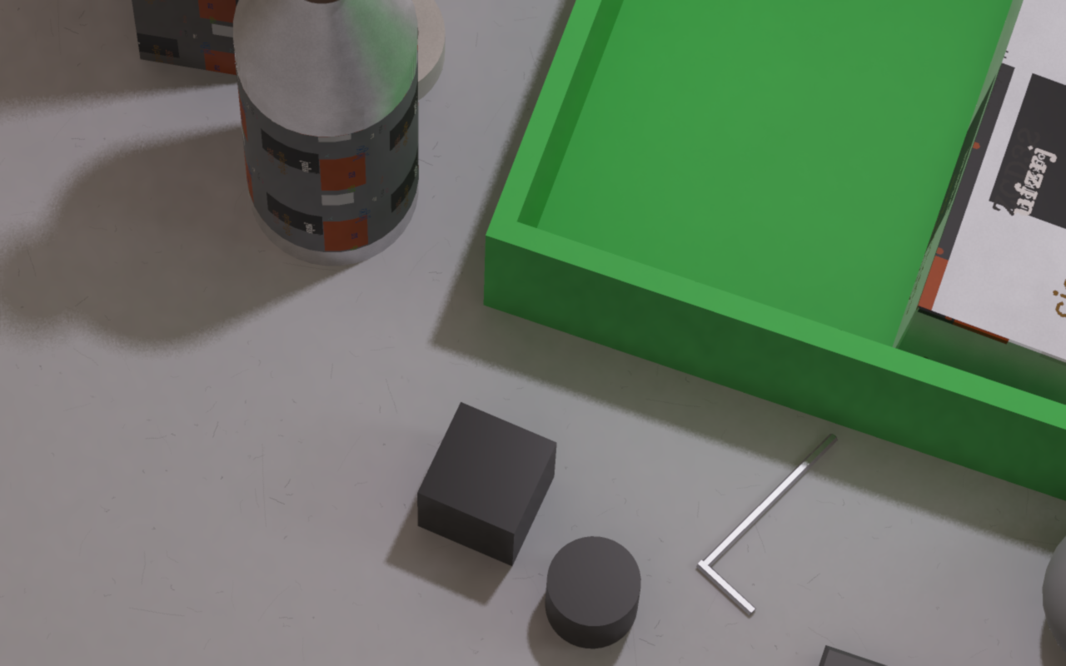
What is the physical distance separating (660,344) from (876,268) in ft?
0.326

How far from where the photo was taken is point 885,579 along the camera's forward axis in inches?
70.35

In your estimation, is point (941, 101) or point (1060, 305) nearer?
point (1060, 305)

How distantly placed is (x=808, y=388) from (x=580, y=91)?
0.154 metres

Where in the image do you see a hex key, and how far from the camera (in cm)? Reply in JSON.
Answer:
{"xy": [752, 519], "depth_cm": 179.1}

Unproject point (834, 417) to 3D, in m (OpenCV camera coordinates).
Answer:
(0.120, 0.034, 1.804)

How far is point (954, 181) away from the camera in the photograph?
1803mm

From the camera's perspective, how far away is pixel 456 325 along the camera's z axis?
182.1cm

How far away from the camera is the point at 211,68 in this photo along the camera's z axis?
6.088 ft

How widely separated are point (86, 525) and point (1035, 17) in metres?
0.425

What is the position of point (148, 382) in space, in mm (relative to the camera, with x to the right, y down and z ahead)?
(-154, 20, 1810)

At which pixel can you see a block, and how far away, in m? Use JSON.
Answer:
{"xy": [486, 484], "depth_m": 1.754}

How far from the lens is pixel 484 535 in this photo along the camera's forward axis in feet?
5.792

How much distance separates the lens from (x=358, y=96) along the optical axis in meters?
1.683

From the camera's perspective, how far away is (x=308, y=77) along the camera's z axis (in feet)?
5.493

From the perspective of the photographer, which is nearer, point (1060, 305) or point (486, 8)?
point (1060, 305)

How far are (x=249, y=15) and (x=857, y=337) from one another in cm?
26.6

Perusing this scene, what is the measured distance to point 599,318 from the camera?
5.886 feet
